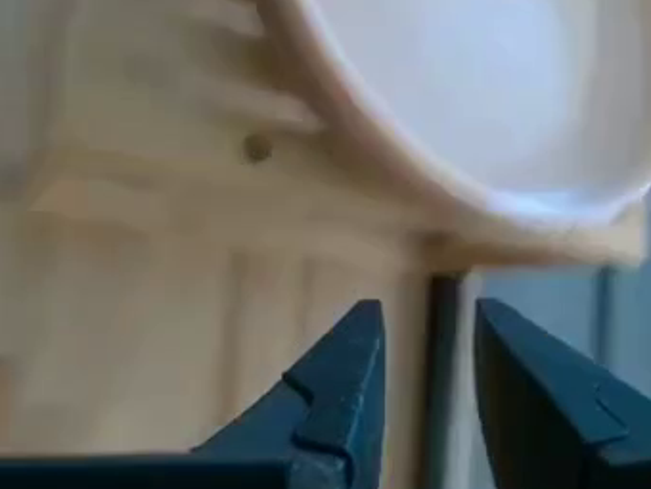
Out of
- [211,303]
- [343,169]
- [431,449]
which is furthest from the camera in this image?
[431,449]

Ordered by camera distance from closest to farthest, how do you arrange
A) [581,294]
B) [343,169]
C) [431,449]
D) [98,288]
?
1. [343,169]
2. [98,288]
3. [431,449]
4. [581,294]

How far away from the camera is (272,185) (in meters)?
0.191

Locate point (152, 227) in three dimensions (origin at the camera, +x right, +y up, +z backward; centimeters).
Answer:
(-9.2, 1.0, -34.0)

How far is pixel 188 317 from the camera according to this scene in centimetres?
34.8

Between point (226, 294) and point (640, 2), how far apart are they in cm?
25.3

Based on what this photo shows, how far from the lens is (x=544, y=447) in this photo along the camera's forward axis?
73mm

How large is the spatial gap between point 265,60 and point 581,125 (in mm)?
116

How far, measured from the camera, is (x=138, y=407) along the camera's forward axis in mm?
333

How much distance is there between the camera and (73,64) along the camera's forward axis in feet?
0.543

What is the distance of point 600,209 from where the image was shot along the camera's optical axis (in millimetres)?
196

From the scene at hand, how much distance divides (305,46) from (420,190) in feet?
0.163

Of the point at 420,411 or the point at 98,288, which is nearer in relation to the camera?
the point at 98,288

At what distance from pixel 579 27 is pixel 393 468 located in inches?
11.59

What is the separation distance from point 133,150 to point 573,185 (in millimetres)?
140

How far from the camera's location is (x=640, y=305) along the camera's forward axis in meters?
1.955

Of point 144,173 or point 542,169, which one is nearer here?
point 144,173

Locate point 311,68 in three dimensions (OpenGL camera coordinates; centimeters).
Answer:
(-0.3, 4.5, -15.8)

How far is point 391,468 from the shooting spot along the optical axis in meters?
0.406

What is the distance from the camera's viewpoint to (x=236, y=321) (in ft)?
1.187

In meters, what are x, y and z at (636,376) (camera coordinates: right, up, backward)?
(0.994, -0.423, -1.918)

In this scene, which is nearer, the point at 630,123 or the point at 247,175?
the point at 247,175

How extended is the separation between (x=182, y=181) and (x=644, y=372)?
6.910ft
